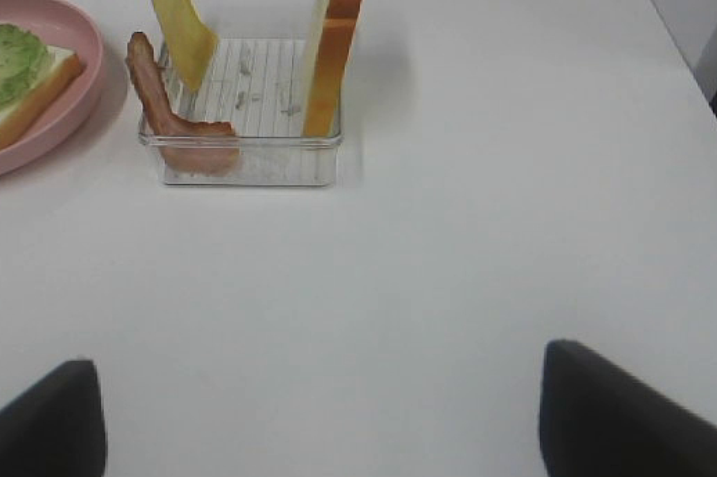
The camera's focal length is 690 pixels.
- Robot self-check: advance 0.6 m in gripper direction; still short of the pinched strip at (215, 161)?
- no
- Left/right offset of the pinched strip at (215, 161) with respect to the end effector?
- That's 0.057 m to the left.
